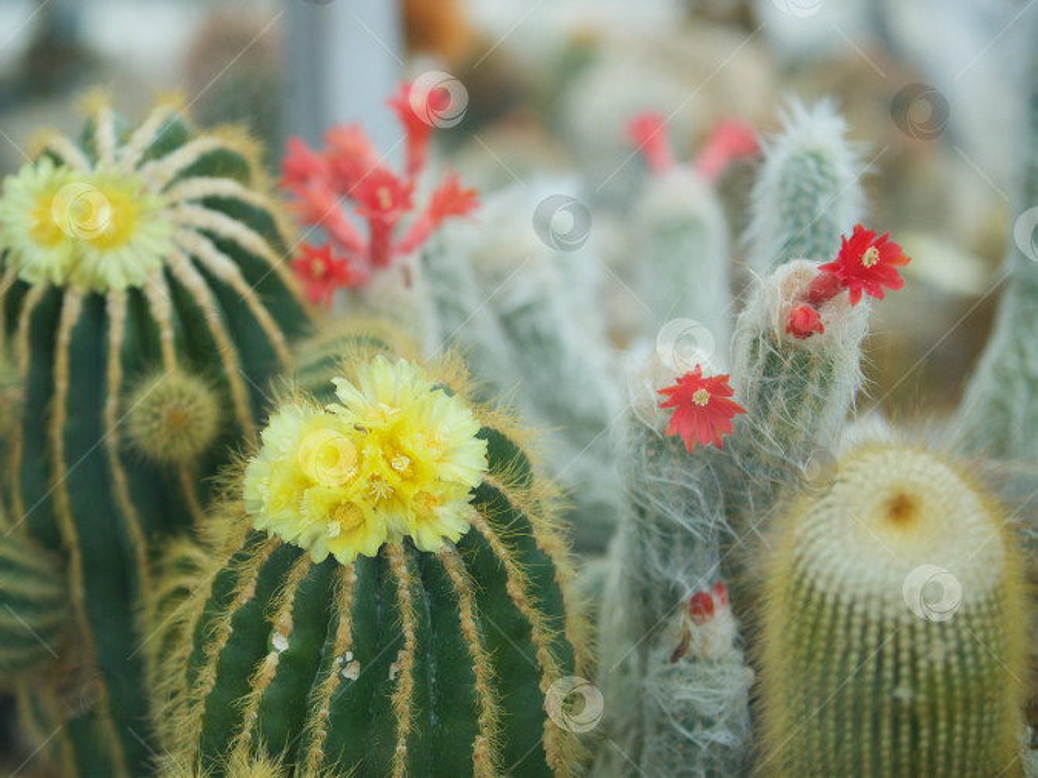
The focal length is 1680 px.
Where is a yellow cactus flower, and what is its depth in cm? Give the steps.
Pixel: (369, 466)
Edge pixels: (246, 503), (477, 432)
Apparent size = sqrt((477 - 246)^2 + (503 - 432)^2) = 242 px
Actual size: about 7.4 cm
Distance = focal length * actual size / apparent size = 1680 * 7.4 / 242 = 51.4 cm
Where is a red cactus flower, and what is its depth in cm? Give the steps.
Pixel: (700, 408)
Edge pixels: (689, 372), (718, 448)
Apparent size = sqrt((718 - 689)^2 + (448 - 372)^2) = 81 px
Actual size: about 2.6 cm
Distance = focal length * actual size / apparent size = 1680 * 2.6 / 81 = 53.9 cm
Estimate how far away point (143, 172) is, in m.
0.618
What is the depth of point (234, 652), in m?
0.525
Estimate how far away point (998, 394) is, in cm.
63.4
